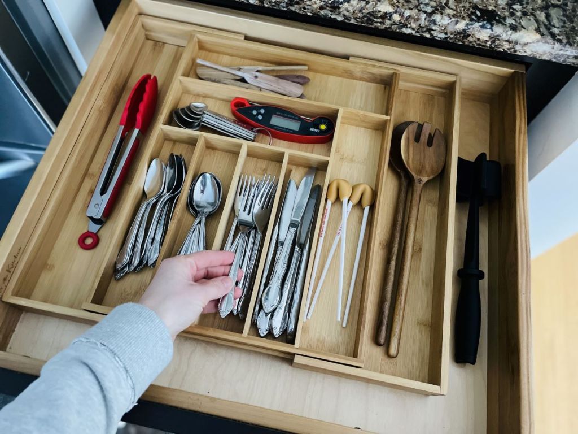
1. how wide would u say the red silicone tongs near (119, 155) is
In centimetres, please.
3.3
2. What would a ruler say the red silicone tongs near (119, 155) is, lengthwise? In centimetres, please.
25.7
3. Estimate the actual length of the stainless steel fork near (256, 243). In centimetres, please.
19.5
4. Give me the range from the camera to the red silicone tongs near (119, 155). In centimetres, please.
81.3
